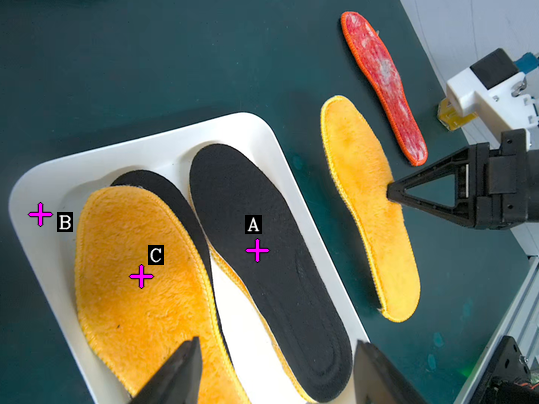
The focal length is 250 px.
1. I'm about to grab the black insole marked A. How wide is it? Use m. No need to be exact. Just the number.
0.07
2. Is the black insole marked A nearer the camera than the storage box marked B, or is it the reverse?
storage box
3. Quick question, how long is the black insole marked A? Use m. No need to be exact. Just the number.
0.23
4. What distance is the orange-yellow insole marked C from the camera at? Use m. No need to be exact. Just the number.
0.17
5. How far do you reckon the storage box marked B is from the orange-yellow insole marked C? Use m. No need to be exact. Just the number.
0.07
